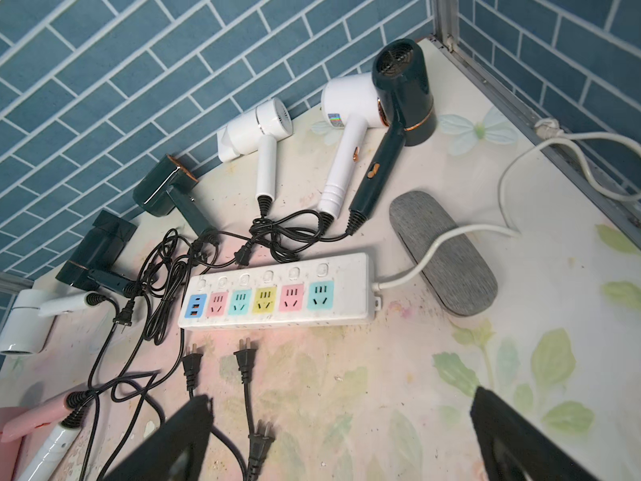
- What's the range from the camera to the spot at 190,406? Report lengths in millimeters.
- About 85 millimeters
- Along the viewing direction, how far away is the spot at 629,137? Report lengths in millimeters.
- About 270 millimeters
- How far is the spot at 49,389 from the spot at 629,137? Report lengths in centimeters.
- About 95.5 centimeters
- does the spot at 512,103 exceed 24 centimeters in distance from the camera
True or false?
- True
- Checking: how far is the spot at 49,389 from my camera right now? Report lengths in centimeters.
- About 53.5 centimeters
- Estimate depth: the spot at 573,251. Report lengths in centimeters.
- About 26.4 centimeters
